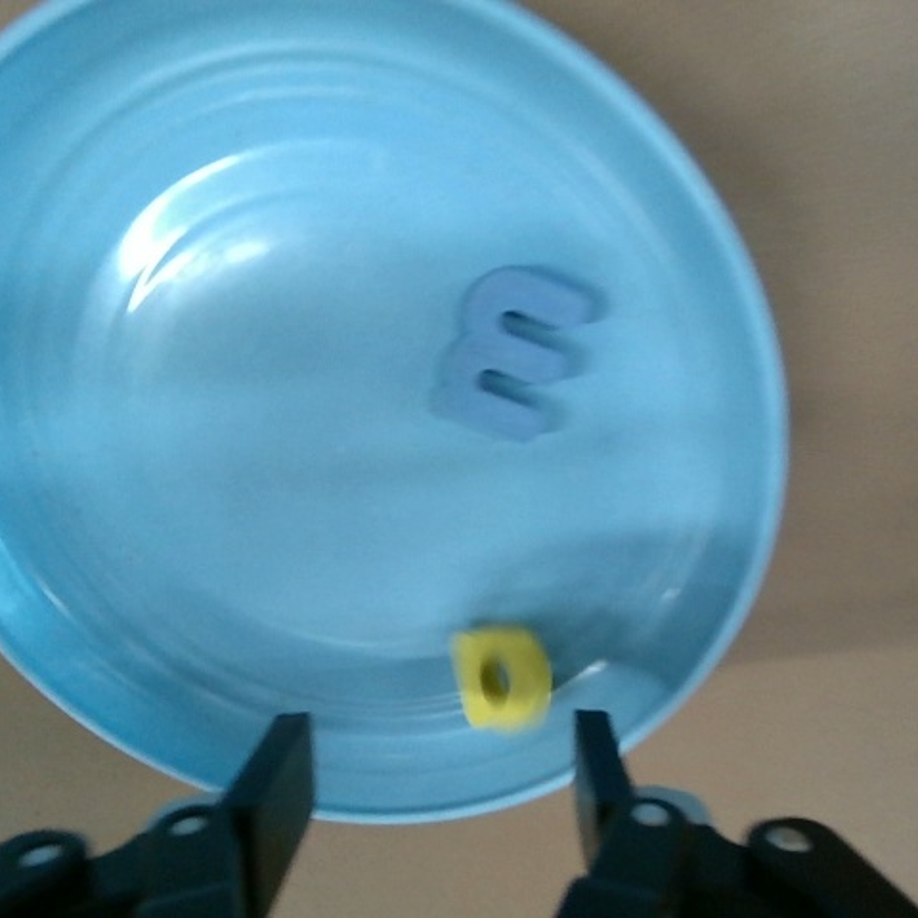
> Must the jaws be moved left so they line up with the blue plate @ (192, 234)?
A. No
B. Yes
B.
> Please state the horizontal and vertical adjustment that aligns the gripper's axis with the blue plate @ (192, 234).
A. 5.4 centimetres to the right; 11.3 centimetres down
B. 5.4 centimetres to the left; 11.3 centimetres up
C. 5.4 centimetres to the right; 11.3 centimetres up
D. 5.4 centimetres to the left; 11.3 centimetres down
B.
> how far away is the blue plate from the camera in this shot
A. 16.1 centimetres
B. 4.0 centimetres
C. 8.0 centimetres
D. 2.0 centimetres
A.
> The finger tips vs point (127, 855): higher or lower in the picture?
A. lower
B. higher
B.
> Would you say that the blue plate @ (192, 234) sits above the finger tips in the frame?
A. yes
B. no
A.
